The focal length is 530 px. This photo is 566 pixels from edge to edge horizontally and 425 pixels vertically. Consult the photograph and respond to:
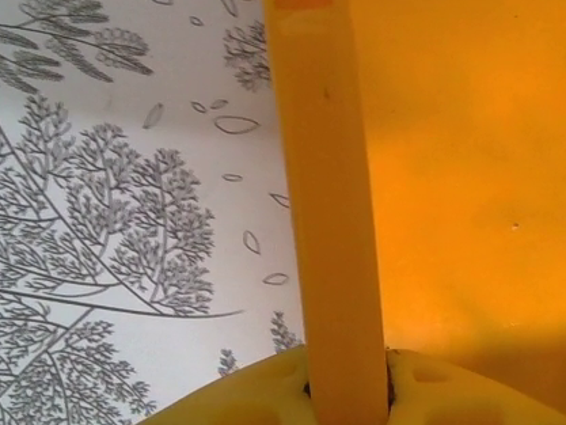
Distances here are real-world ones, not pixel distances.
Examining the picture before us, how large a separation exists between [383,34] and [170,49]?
0.055 metres

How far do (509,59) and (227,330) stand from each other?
107 millimetres

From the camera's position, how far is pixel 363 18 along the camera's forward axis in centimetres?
13.2

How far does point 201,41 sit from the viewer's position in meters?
0.137

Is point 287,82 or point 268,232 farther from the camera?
point 268,232

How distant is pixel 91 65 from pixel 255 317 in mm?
79

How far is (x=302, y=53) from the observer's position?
63mm

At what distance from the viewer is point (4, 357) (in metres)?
0.154

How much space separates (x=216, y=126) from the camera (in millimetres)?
141

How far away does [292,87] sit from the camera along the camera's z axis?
0.210ft

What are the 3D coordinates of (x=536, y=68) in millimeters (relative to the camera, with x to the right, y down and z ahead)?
(68, -39, 134)

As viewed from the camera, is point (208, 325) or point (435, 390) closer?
point (435, 390)

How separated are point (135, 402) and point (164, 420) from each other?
0.304 ft

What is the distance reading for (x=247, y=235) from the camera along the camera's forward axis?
146 millimetres

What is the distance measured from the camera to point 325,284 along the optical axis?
6.8cm

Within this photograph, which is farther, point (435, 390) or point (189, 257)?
point (189, 257)

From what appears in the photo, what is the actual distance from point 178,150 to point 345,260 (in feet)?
0.281

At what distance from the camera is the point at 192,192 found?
144 millimetres

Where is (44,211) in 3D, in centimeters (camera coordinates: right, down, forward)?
(-6.2, -0.1, 14.6)

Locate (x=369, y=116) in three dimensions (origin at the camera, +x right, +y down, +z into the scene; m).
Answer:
(0.023, -0.026, 0.137)

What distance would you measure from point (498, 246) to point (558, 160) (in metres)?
0.029
